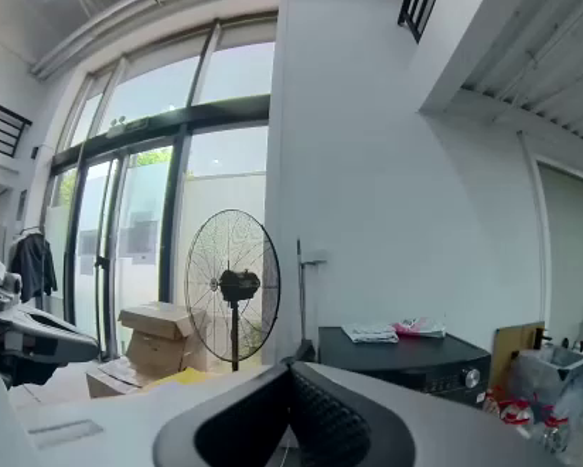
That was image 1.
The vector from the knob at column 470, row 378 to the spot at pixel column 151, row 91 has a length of 3.84 m.
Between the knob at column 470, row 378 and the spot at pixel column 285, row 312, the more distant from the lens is the spot at pixel column 285, row 312.
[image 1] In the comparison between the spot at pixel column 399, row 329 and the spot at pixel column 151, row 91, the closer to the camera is the spot at pixel column 399, row 329.
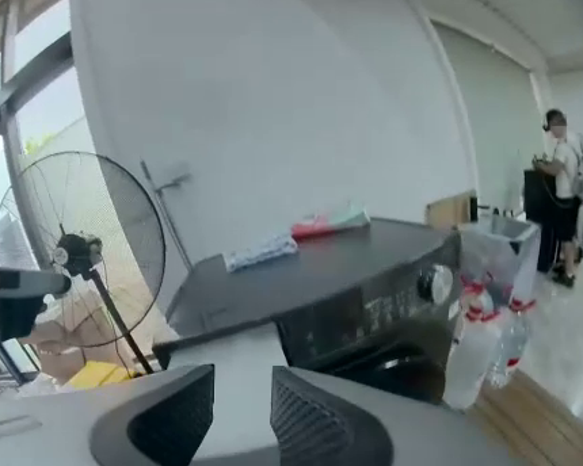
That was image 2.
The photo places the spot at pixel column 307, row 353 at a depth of 0.28 m.
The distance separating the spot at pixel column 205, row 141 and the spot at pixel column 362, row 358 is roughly 1.01 m.
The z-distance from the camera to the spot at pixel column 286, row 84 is 0.96 m.
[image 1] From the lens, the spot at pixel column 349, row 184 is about 1.44 m away.
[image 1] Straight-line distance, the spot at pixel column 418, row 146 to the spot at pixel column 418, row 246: 0.77 m.
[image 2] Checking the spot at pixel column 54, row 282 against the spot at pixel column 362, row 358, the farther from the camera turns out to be the spot at pixel column 362, row 358.
